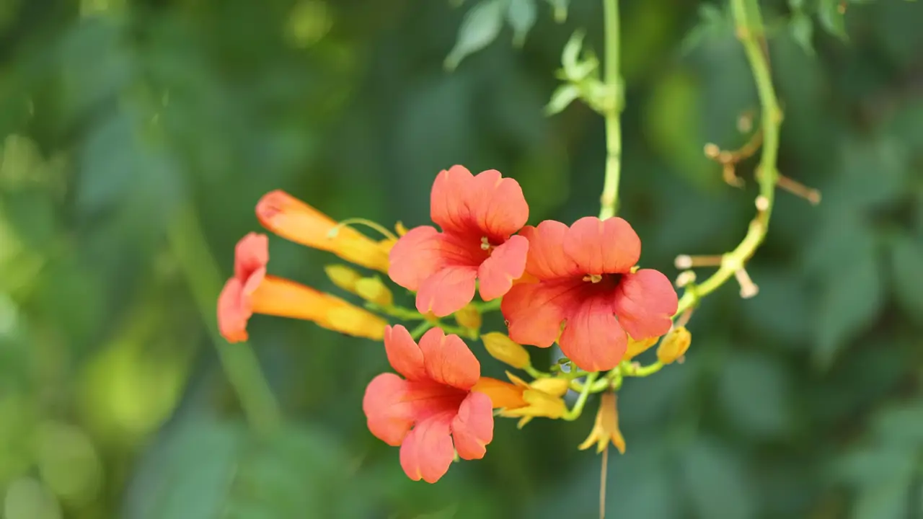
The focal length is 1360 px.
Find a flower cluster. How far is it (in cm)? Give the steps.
Position in the image: (473, 283)
Endpoints: (229, 283), (686, 339)
Apparent size = sqrt((686 - 229)**2 + (339 - 283)**2) = 460 px
Real size ~ 15.4 cm
Depth = focal length * real size / apparent size = 1360 * 15.4 / 460 = 45.5 cm
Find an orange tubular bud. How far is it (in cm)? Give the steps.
Position in the image: (315, 308)
Endpoints: (254, 291), (384, 329)
Apparent size = sqrt((384 - 254)**2 + (329 - 291)**2) = 135 px
Real size ~ 5.3 cm
Depth = focal length * real size / apparent size = 1360 * 5.3 / 135 = 53.4 cm
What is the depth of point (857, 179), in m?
0.71
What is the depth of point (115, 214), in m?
0.76
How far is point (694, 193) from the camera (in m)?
0.77
